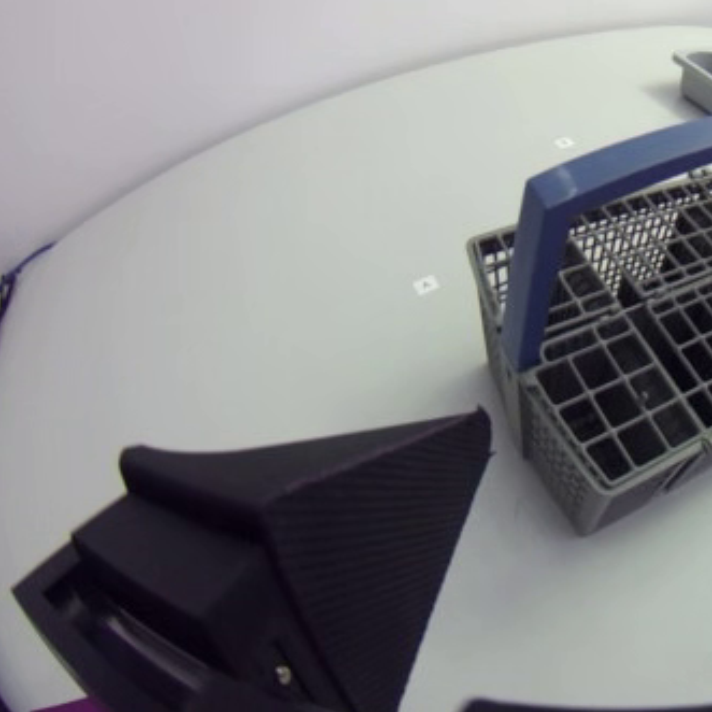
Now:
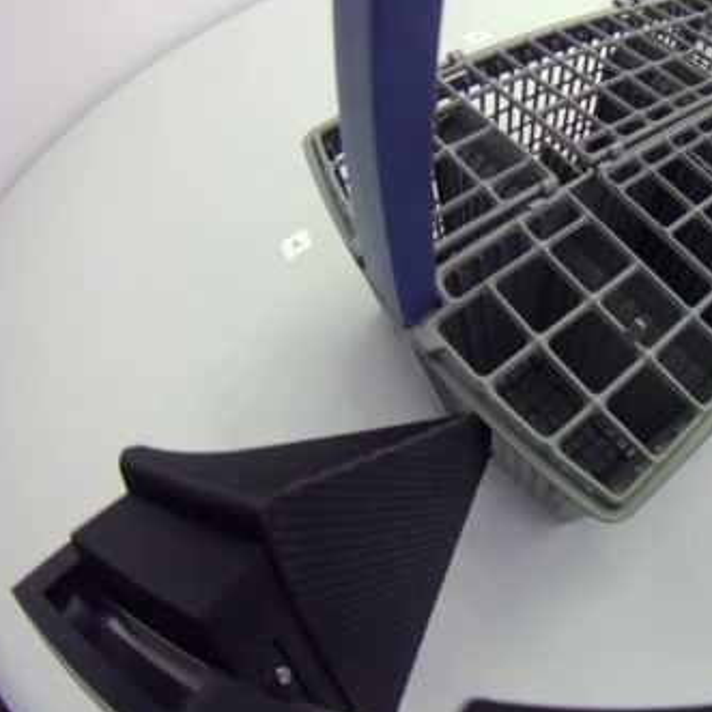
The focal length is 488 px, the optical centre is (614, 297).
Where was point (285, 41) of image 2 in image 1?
[406, 123]
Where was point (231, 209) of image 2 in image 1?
[370, 252]
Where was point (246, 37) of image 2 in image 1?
[370, 112]
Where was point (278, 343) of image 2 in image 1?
[410, 351]
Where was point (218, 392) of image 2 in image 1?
[356, 380]
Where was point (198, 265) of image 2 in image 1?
[342, 288]
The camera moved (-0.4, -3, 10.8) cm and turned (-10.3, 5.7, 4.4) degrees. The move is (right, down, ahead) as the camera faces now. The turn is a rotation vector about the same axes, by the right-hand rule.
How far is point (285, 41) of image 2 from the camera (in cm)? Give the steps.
Same point in image 1: (406, 123)
Lens distortion: too large to triangulate
Depth: about 32.5 cm
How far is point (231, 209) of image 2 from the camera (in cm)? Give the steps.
Same point in image 1: (370, 252)
Lens distortion: too large to triangulate
Depth: about 23.9 cm
